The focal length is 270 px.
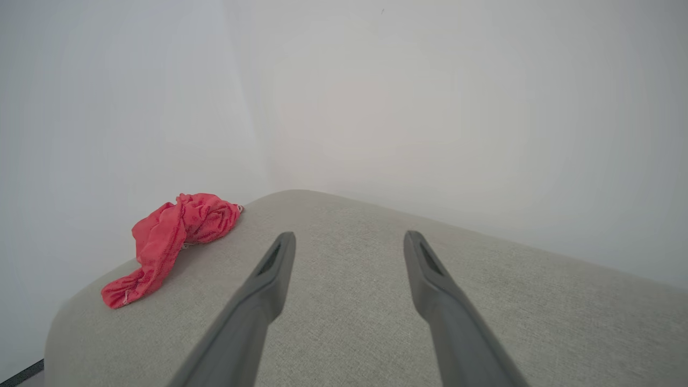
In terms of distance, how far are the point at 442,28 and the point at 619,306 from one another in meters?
0.449

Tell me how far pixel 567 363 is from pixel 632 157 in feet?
1.104

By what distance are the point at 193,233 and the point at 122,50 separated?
0.604 metres

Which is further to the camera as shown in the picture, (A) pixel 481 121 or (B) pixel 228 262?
(A) pixel 481 121

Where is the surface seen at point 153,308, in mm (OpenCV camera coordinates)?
(-243, 149, 336)

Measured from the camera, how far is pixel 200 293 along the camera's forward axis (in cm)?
34.0

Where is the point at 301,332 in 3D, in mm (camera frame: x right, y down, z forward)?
(-41, 140, 265)

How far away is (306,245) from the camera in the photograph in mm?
402

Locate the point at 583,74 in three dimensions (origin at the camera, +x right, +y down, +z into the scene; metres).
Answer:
(0.338, -0.166, 0.358)

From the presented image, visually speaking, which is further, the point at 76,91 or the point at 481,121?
the point at 76,91

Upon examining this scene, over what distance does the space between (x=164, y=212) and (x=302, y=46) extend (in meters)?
0.489

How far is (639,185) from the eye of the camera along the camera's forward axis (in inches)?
14.40

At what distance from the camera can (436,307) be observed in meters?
0.077

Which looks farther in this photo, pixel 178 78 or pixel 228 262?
pixel 178 78

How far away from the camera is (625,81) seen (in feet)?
1.097

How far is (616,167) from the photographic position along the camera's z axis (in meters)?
0.376

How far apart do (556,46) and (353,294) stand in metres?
0.440

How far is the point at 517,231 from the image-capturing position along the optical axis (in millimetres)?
503

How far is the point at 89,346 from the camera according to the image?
30.8 centimetres

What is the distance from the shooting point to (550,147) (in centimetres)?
41.8

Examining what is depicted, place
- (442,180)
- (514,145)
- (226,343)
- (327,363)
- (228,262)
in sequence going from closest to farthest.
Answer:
(226,343)
(327,363)
(228,262)
(514,145)
(442,180)

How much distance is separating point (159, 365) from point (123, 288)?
0.162 meters

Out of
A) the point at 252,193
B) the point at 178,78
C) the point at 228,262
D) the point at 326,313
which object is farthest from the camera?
the point at 252,193
